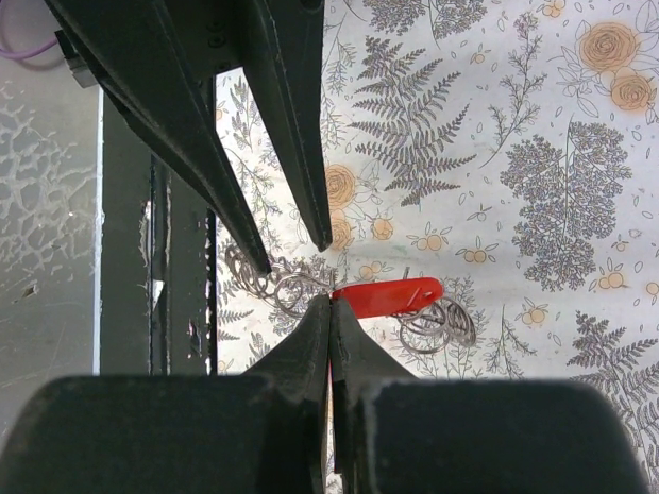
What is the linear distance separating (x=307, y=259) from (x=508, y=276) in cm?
16.3

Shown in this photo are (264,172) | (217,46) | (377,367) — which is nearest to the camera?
(377,367)

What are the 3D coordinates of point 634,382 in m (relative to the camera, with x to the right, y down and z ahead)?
(0.217, 0.097, 0.289)

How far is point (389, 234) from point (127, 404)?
1.051 ft

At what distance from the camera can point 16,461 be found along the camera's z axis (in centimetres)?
3.0

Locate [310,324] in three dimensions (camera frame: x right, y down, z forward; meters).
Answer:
(-0.005, 0.021, 0.111)

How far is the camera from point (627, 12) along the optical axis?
315mm

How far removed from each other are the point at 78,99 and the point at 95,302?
219 millimetres

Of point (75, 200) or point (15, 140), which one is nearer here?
point (75, 200)

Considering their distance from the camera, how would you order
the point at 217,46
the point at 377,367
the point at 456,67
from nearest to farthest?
the point at 377,367
the point at 217,46
the point at 456,67

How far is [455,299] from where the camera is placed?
327 mm

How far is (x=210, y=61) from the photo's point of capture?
150 mm

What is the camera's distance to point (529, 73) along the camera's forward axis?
12.97 inches

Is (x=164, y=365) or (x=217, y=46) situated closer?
(x=217, y=46)

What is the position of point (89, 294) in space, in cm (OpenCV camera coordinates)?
(-24.1, 4.8, 41.6)

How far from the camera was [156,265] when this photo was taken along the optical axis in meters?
0.400

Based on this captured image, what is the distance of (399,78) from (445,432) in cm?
36.6

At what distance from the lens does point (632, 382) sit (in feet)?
0.948

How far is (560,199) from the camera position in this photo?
1.030 ft

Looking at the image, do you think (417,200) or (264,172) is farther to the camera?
(264,172)

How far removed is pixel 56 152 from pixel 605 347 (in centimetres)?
54.4

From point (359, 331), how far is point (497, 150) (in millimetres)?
275

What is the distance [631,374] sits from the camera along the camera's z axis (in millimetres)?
290
